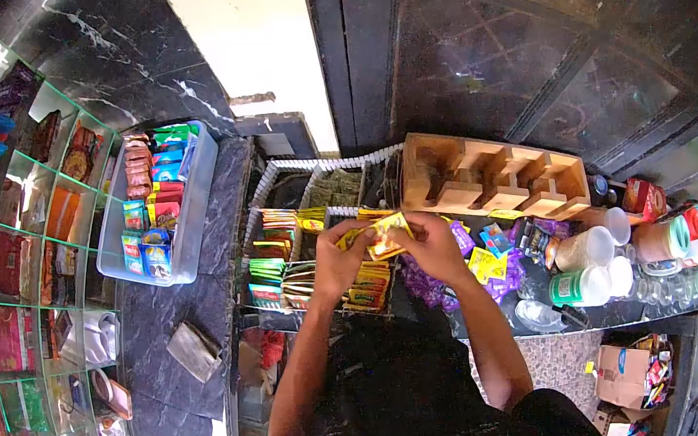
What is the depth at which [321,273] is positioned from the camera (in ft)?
1.39

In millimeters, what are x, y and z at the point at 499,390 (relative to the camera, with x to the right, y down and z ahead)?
(231, 262, 360)

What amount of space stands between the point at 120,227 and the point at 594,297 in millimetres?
1093

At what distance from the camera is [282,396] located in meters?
0.37

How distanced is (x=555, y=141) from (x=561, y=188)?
0.13 meters

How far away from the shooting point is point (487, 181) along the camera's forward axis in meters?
0.69

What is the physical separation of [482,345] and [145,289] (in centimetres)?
66.7

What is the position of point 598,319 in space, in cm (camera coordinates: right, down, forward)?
(72.6, 28.0, 60.6)

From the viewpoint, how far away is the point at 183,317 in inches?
20.02

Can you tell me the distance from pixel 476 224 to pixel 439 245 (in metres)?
0.34

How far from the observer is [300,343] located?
397 mm

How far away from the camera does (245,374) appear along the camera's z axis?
1057 mm

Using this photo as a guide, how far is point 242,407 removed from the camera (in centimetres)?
101.1

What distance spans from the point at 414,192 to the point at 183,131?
0.52 metres

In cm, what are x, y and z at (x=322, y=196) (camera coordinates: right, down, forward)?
(-6.1, -5.0, 69.6)

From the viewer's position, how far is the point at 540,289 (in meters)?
0.65

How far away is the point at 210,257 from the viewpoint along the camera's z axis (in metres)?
0.54
